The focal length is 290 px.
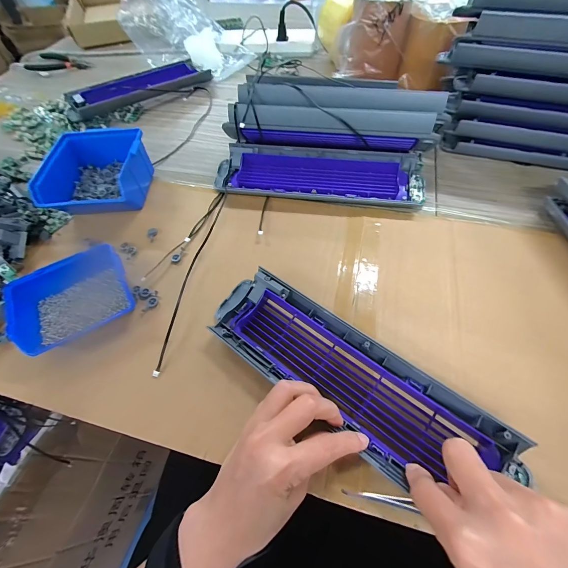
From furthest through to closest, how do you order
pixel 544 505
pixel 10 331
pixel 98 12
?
1. pixel 98 12
2. pixel 10 331
3. pixel 544 505

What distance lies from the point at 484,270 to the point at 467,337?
9.1 centimetres

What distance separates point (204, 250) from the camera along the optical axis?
0.360m

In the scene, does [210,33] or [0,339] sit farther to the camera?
[210,33]

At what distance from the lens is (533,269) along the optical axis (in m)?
0.318

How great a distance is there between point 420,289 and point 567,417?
0.163 m

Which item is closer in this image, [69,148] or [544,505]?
[544,505]

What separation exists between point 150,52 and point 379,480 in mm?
905

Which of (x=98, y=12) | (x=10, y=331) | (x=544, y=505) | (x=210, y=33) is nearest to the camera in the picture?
(x=544, y=505)

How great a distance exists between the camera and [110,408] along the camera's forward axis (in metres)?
0.273

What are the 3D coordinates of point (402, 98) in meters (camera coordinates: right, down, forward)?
(0.154, -0.241, 0.376)

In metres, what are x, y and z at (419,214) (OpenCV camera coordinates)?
(0.182, -0.094, 0.391)

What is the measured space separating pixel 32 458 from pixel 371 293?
1.917 feet

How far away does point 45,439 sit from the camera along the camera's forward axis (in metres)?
0.480

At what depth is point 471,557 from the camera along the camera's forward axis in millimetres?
140

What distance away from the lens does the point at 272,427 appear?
20.4 cm

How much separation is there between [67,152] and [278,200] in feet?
1.017

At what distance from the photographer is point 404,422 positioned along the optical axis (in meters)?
0.248

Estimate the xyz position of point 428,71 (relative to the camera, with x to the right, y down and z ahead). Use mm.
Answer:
(265, -390, 529)

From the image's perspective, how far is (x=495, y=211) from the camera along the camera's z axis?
0.392 metres

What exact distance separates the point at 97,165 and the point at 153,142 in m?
0.111

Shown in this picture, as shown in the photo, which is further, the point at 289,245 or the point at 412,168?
the point at 412,168

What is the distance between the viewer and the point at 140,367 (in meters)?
0.289
